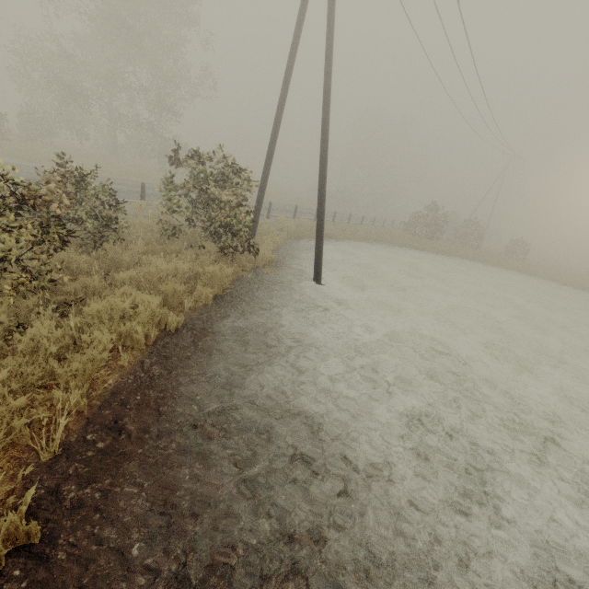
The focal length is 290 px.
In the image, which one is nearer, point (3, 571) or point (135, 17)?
point (3, 571)

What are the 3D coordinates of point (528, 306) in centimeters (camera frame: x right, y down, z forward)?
(1212, 60, 1523)

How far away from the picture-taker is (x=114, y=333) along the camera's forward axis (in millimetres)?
4355

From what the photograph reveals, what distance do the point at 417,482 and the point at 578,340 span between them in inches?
498

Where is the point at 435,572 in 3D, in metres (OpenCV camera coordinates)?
(1.34, 2.64, 2.79)

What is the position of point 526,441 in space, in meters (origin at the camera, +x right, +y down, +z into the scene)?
(3.99, 2.52, 5.05)

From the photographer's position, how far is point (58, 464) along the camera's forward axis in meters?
2.77

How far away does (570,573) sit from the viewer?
10.3ft

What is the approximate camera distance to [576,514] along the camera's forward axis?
387cm

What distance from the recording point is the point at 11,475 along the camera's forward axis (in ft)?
8.50

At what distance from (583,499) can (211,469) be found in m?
5.18

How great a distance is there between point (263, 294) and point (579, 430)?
722cm

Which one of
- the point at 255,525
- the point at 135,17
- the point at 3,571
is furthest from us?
the point at 135,17

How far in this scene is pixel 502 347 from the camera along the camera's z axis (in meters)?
8.93

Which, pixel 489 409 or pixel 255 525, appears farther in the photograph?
pixel 489 409

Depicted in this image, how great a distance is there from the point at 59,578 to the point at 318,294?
7468 mm

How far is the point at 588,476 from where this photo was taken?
15.2 feet

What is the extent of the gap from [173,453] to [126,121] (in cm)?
3131

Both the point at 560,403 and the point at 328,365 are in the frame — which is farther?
the point at 560,403

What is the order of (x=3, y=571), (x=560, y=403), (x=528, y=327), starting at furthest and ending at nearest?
(x=528, y=327), (x=560, y=403), (x=3, y=571)

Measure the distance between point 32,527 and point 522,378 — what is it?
29.9 feet
